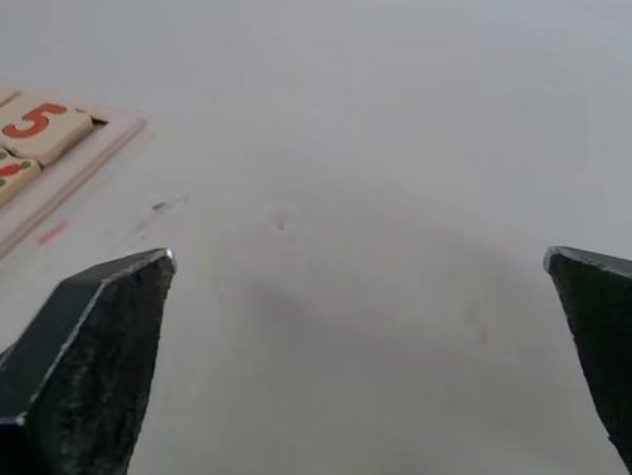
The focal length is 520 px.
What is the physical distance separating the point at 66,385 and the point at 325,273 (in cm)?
8.5

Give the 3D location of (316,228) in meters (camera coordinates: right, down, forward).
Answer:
(0.000, -0.003, 0.149)

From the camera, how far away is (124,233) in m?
0.15

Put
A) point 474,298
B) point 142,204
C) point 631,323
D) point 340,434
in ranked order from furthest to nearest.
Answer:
point 142,204 > point 474,298 > point 340,434 > point 631,323

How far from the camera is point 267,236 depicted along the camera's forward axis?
5.80 inches

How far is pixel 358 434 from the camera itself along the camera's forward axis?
0.11 meters

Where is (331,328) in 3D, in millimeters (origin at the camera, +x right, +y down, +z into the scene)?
(4, 23, 128)

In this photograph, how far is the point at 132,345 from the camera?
78mm

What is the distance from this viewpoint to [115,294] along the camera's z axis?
0.07m

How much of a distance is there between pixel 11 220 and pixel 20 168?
2.1 centimetres

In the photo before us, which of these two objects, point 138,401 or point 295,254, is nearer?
point 138,401

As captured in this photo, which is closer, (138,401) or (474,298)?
(138,401)

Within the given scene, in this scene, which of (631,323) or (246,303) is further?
(246,303)

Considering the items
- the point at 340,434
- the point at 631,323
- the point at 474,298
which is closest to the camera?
the point at 631,323

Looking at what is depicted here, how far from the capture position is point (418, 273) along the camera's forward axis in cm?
13.8

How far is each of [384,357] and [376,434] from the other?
0.73 inches

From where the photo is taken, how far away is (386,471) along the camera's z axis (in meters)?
0.10

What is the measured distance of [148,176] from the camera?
0.549 feet

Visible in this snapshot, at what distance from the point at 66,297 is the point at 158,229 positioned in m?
0.08

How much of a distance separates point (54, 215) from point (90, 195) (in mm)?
12

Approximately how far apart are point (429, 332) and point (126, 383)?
7.5cm

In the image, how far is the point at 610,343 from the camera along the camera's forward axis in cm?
8.1

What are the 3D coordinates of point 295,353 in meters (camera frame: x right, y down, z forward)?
(-0.005, 0.028, 0.123)
